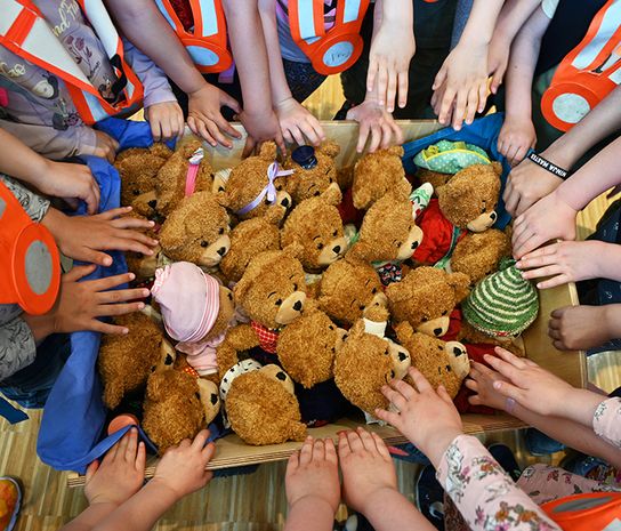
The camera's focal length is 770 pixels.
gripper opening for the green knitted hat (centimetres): 11.3
